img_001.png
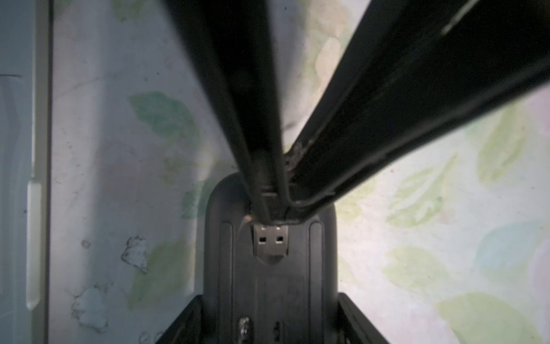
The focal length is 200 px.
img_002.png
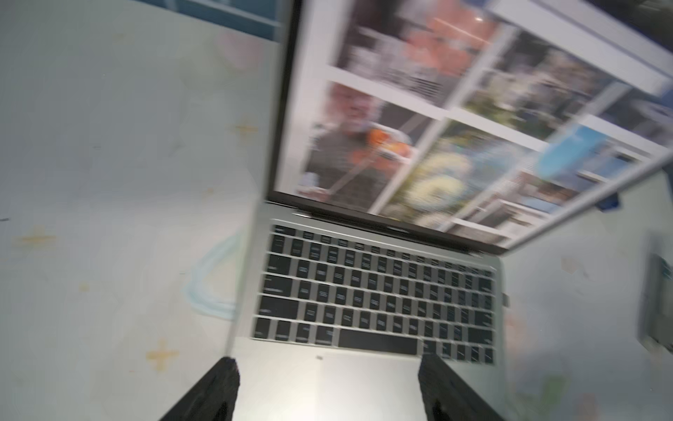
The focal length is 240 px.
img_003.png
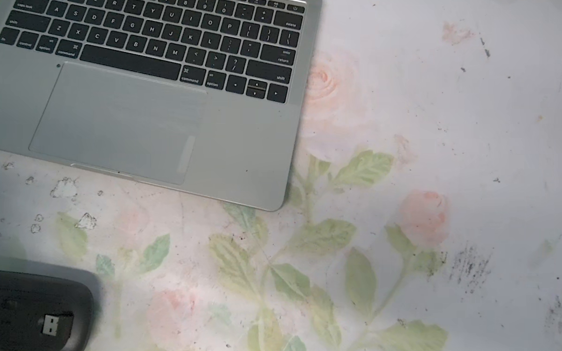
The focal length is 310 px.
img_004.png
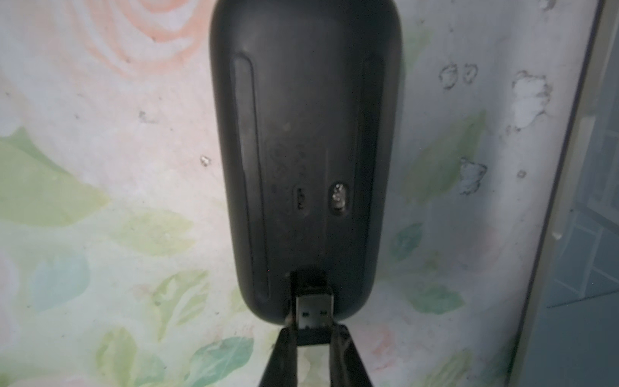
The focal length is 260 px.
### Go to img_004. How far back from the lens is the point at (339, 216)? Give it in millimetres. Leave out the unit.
84

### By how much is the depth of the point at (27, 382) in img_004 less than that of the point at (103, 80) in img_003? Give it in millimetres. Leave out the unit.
170

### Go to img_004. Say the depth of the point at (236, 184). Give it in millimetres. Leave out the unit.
79

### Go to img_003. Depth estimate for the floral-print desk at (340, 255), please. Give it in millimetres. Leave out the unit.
263

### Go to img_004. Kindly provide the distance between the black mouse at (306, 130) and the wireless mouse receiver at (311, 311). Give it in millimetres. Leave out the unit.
57

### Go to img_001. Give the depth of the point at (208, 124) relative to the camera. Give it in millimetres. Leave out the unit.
94

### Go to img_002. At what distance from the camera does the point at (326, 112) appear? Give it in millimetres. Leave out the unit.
162

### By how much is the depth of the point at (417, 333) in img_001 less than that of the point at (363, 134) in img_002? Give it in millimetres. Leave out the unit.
80

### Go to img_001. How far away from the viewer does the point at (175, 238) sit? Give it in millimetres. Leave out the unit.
93

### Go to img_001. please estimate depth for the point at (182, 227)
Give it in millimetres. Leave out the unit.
93

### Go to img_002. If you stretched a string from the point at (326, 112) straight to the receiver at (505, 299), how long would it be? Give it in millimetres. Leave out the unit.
313

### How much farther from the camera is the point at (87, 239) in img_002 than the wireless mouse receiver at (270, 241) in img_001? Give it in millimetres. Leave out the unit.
129

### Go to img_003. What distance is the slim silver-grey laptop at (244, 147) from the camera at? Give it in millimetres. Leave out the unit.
280

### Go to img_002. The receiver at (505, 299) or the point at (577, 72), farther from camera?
receiver at (505, 299)

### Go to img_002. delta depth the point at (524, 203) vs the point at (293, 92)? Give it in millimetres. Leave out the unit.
69

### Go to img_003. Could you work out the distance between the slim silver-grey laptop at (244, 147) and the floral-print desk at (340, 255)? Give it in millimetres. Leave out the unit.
119

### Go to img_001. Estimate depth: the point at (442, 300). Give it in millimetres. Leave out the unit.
95

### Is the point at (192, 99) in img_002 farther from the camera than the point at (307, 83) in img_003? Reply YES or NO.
NO

